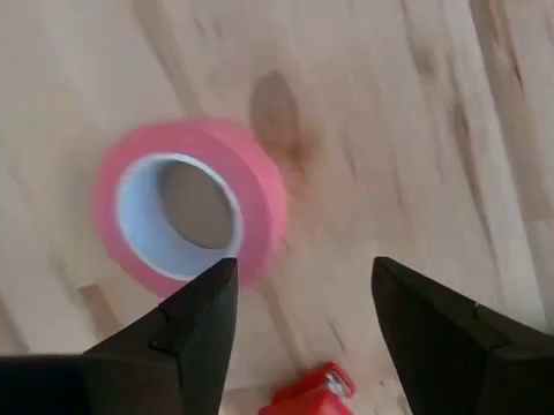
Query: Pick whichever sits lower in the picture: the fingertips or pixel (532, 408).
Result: pixel (532, 408)
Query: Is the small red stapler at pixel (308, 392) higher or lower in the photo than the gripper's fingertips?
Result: lower
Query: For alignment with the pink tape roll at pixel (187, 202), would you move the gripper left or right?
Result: left
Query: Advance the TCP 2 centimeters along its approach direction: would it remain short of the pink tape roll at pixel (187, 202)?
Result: yep
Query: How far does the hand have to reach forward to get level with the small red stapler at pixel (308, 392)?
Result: ~0.016 meters
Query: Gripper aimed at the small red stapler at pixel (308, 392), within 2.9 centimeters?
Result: nope
